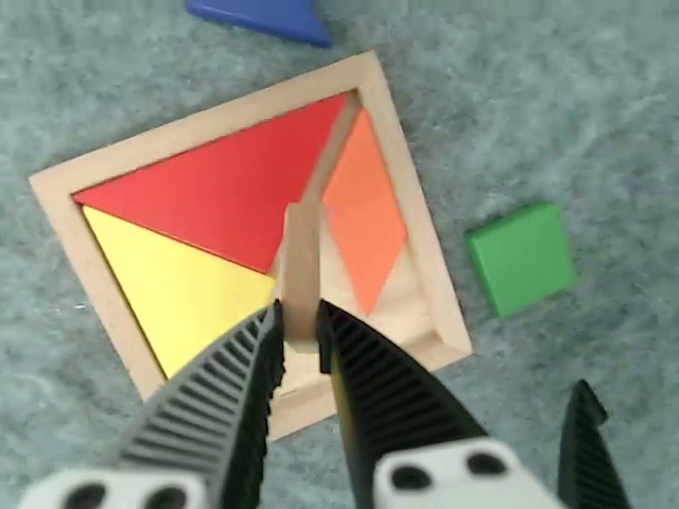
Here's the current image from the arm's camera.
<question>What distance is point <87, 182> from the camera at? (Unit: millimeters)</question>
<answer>156</answer>
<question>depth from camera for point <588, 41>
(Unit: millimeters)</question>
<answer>176</answer>
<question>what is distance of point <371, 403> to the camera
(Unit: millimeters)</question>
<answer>89</answer>
